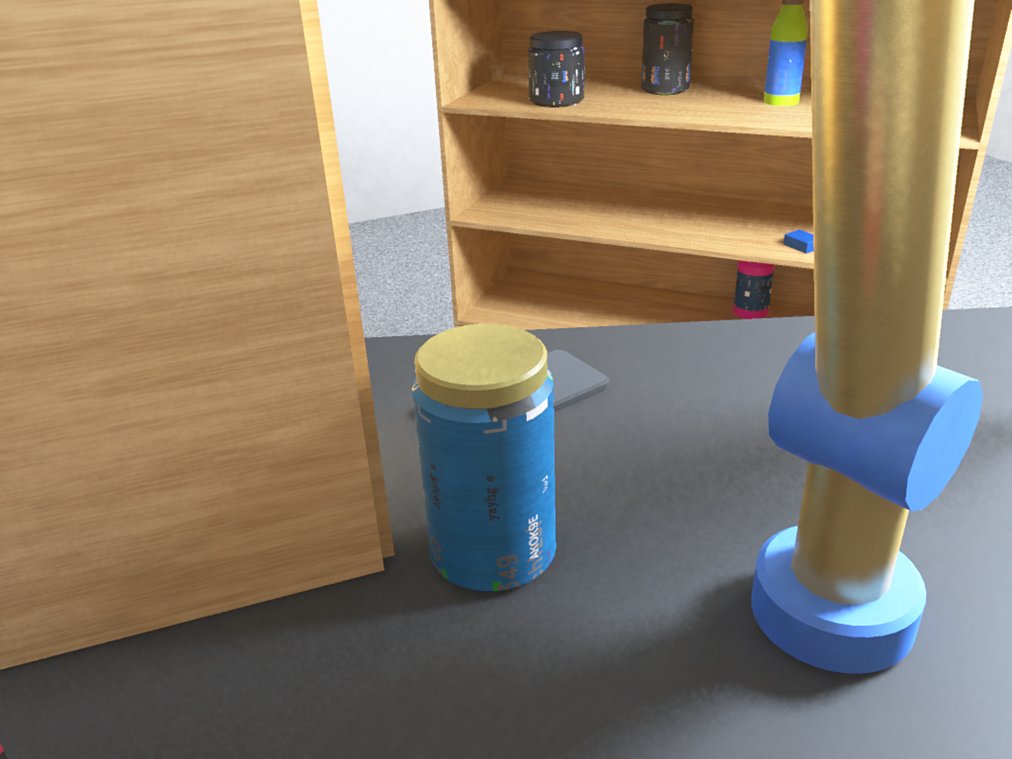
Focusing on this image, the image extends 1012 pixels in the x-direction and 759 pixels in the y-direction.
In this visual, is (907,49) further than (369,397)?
No

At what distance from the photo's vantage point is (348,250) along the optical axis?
45.3 centimetres

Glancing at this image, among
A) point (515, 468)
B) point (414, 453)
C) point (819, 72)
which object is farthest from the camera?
point (414, 453)

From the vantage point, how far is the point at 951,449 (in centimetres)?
41.4

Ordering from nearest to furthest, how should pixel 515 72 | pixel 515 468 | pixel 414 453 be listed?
1. pixel 515 468
2. pixel 414 453
3. pixel 515 72

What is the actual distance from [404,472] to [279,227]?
0.258 meters

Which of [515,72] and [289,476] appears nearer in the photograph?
[289,476]

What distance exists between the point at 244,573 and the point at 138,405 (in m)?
0.126

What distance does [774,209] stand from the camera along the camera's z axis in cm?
145.6

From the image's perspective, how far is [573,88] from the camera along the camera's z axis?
4.358 ft

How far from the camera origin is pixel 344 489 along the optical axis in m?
0.506

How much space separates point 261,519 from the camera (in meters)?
0.497

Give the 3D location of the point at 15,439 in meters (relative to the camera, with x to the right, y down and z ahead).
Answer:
(-0.239, 0.029, 0.429)

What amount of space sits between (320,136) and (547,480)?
0.734ft

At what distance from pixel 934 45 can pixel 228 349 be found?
1.093 ft

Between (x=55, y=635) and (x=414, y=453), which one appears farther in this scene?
(x=414, y=453)

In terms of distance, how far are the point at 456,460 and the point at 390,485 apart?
160mm

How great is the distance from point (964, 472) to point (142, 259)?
54.0cm

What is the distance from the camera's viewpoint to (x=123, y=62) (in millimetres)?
367

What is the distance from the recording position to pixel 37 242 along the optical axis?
389 mm

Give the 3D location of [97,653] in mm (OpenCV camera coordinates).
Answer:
(-232, 156, 500)

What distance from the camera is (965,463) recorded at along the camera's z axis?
61.8 cm

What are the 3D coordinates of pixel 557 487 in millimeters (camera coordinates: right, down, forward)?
(36, 76, 613)
